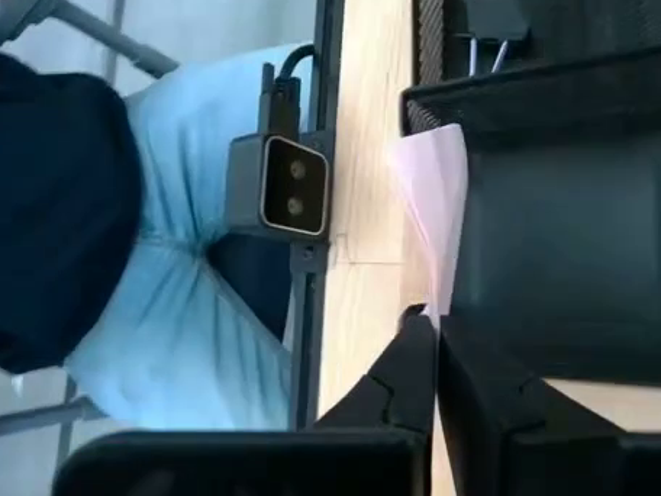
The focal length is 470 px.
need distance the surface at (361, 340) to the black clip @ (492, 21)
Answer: 0.165 m
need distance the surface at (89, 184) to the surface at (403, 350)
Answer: 0.638 m
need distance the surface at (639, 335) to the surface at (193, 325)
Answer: 0.567 m
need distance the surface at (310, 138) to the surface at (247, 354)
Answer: 0.433 m
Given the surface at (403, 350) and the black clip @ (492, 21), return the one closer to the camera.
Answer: The surface at (403, 350)
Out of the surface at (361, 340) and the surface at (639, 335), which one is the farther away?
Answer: The surface at (361, 340)
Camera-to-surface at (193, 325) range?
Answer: 0.640 m
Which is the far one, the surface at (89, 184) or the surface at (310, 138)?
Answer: The surface at (89, 184)
